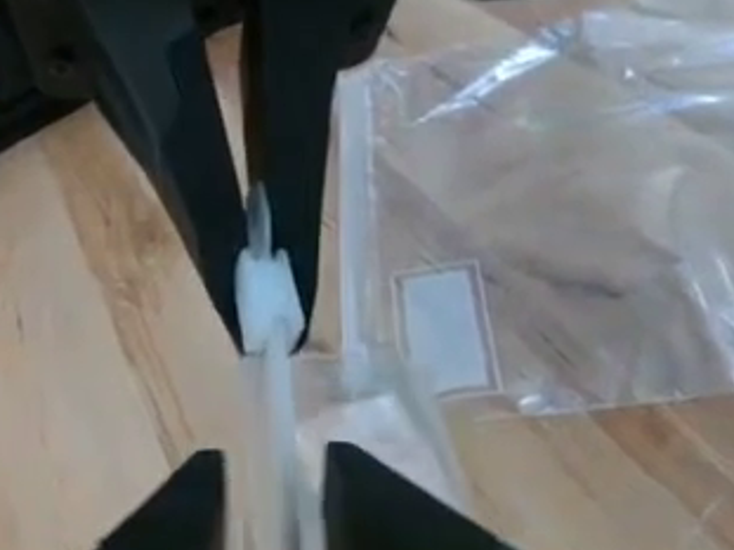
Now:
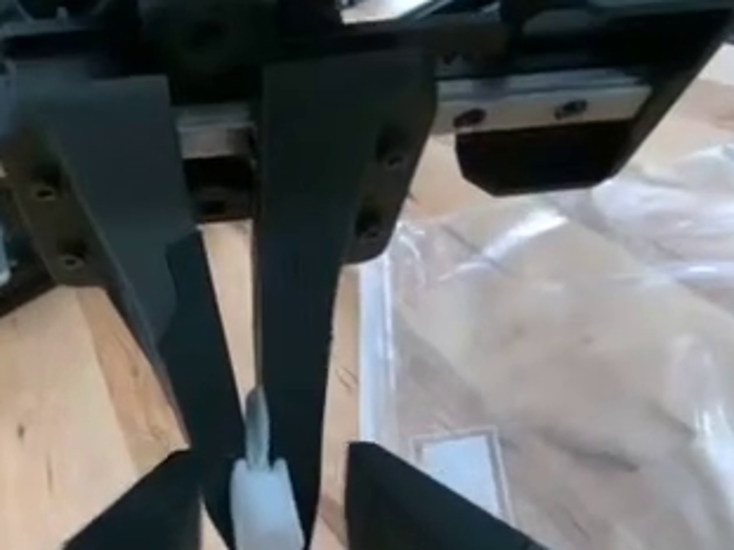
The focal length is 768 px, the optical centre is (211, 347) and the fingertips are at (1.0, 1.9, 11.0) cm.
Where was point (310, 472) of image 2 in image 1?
[308, 265]
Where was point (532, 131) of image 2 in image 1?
out of view
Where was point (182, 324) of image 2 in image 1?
[185, 121]
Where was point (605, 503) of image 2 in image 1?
[588, 331]
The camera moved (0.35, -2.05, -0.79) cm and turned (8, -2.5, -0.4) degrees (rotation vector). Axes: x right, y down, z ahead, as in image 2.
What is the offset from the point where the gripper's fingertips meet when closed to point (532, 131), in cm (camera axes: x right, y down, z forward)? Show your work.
In image 1: out of view, so can't triangulate
Depth ≈ 16.5 cm
Right of the camera = (x - centre x) × depth / focal length = (532 - 211) × 16.5 / 768 = 6.9 cm
Down from the camera = (y - centre y) × depth / focal length = (131 - 347) × 16.5 / 768 = -4.6 cm
Offset = (right, down, depth) - fingertips = (6.9, -4.6, 16.5) - (1.0, 1.9, 11.0) = (5.9, -6.5, 5.5) cm
Between the fingers? no
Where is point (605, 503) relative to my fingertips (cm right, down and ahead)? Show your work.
In image 1: (588, 331)
Lens distortion: small
Without the rotation = (588, 331) rotated by (-8, 2.5, 0.4) degrees = (633, 442)
Disparity in y = 442 - 503 = -61 px
Pixels from centre = 442 - 347 = 95 px
Depth = (focal length × move down - pixels from centre × move ahead) / disparity = (768 × (-2.05) - 95 × (-0.79)) / (-61) = (-1574.4 - (-75.05)) / (-61) = -1499.35 / (-61) = 24.6 cm
Right of the camera = (x - centre x) × depth / focal length = (605 - 211) × 24.6 / 768 = 12.6 cm
Down from the camera = (y - centre y) × depth / focal length = (503 - 347) × 24.6 / 768 = 5.0 cm
Offset = (right, down, depth) - fingertips = (12.6, 5.0, 24.6) - (1.0, 1.9, 11.0) = (11.6, 3.1, 13.6) cm
Between the fingers? no
